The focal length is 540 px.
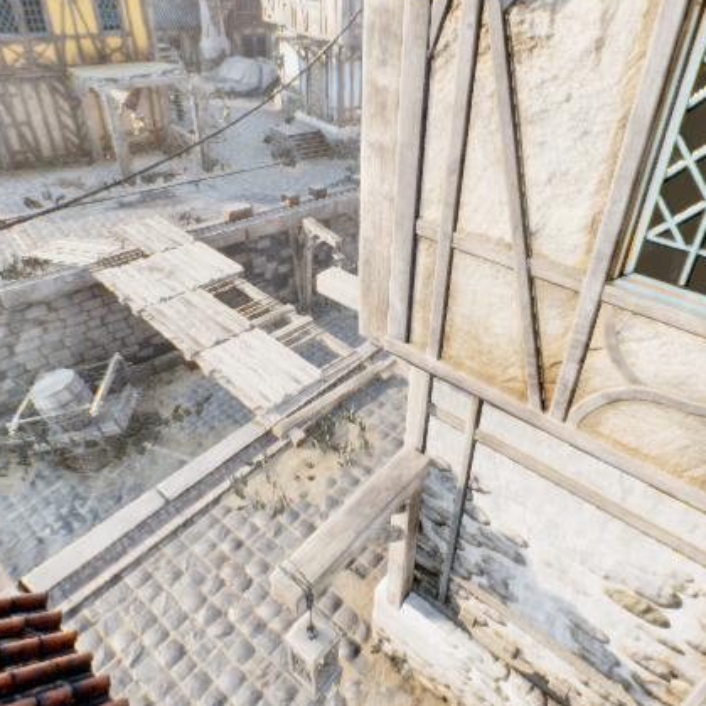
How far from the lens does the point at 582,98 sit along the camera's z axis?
2307 millimetres

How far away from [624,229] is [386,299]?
1.70 meters

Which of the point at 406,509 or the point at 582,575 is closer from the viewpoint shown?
the point at 582,575

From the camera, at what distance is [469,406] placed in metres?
4.01

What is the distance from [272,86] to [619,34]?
30490 mm

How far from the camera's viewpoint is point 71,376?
1215 centimetres

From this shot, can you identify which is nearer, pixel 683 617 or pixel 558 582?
pixel 683 617

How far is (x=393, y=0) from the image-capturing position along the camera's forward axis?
2688 millimetres

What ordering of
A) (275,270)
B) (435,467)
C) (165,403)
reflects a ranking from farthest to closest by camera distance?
1. (275,270)
2. (165,403)
3. (435,467)

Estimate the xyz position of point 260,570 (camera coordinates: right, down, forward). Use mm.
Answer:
(-1122, 2657, 7038)

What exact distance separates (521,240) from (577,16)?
107 cm

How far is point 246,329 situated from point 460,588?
6892 mm

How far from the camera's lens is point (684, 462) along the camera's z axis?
9.28ft

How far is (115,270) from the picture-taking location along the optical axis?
1258 centimetres

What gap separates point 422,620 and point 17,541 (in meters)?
9.16

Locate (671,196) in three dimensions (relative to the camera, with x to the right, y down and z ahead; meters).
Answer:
(1.41, -0.70, 2.25)

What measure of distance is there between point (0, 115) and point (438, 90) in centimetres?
1993

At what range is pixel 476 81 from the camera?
260 centimetres

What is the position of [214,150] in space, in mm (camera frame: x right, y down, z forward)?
(-5353, -7961, 20816)

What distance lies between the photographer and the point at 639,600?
377 cm

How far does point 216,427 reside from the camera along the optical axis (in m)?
13.6

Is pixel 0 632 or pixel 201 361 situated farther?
pixel 201 361

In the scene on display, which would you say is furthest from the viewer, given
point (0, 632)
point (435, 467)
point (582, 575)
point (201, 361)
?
point (201, 361)
